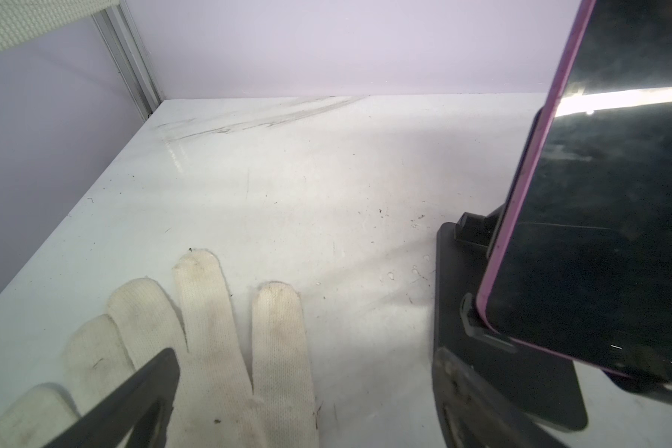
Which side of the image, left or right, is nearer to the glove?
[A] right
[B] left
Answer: B
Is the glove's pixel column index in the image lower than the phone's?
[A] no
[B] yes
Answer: B
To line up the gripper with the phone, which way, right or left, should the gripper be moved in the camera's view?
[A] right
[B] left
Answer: A
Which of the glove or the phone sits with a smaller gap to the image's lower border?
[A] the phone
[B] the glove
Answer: B
